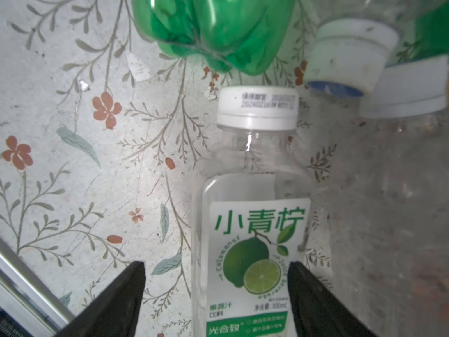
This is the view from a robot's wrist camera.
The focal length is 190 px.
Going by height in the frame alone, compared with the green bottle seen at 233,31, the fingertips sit lower.
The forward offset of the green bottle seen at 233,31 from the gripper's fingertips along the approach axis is 1.1 cm.
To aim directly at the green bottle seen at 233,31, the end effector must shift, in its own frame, up.
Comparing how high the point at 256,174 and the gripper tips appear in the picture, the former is higher.
